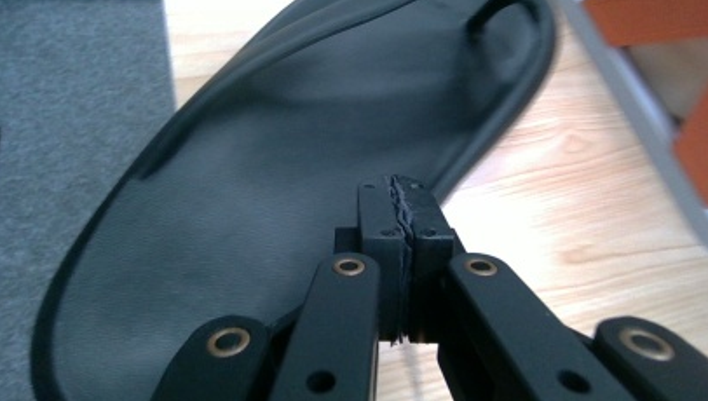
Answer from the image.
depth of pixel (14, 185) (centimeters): 58.8
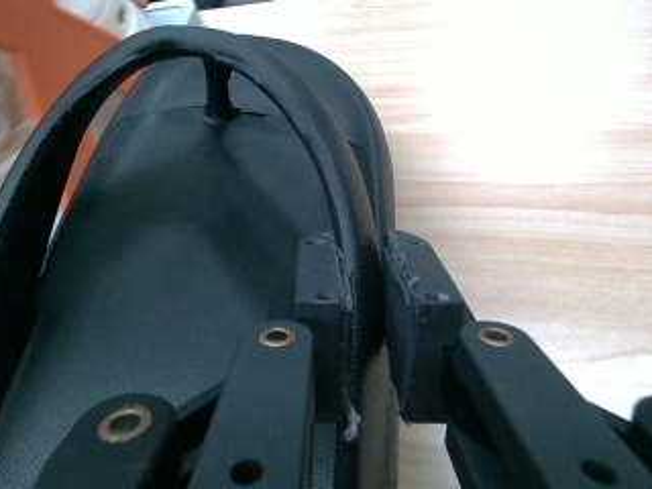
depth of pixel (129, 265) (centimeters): 17.6
